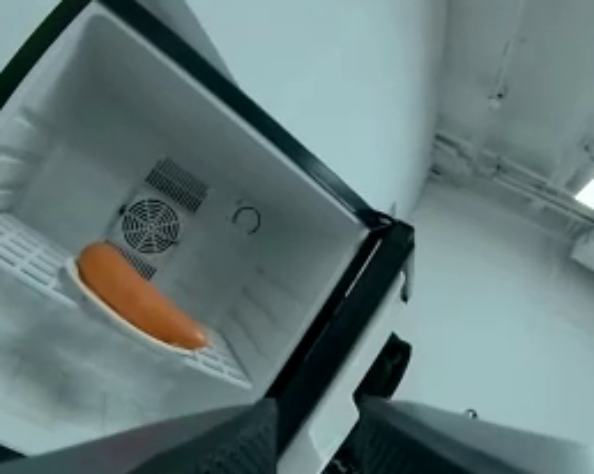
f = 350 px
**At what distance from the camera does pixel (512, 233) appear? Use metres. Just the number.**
3.30

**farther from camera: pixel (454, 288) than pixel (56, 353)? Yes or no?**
yes

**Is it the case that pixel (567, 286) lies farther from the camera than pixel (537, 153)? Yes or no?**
yes

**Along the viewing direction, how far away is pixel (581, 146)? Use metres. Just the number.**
2.16

